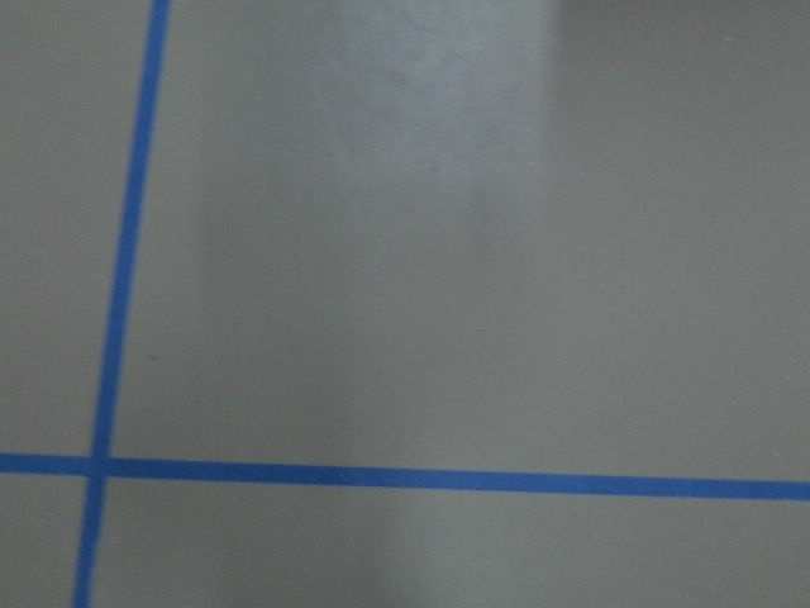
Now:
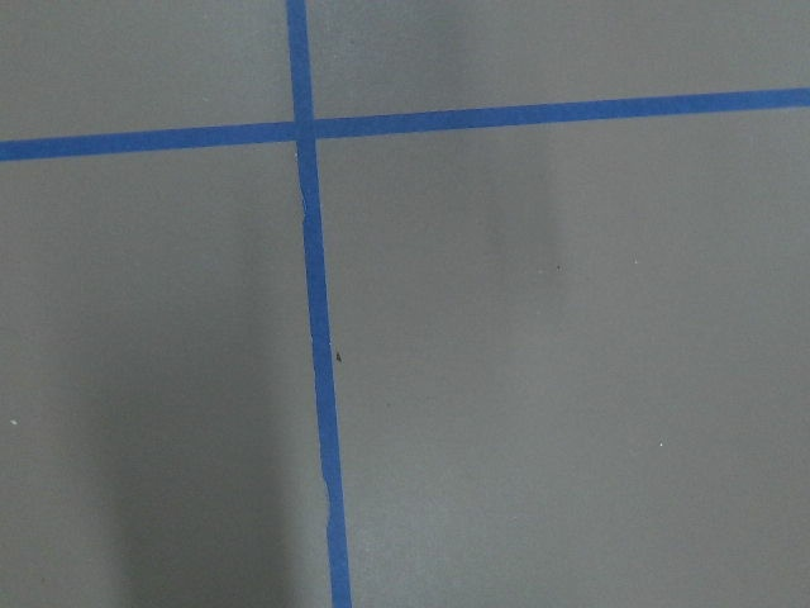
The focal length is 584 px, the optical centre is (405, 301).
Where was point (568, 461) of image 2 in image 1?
out of view
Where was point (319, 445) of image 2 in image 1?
out of view
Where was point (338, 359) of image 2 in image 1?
out of view
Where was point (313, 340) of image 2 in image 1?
out of view
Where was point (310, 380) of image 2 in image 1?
out of view
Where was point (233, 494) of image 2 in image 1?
out of view
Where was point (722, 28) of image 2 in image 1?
out of view
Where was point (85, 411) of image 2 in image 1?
out of view
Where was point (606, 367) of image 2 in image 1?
out of view
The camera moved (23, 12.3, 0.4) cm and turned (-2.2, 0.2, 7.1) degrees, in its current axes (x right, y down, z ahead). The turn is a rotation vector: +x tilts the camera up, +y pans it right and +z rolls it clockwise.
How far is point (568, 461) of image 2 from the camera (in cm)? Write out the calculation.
Same point in image 1: out of view, so can't triangulate
Depth by eye ≈ 32.6 cm
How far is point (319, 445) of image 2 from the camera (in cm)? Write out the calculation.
Same point in image 1: out of view, so can't triangulate
Depth by eye ≈ 31.7 cm
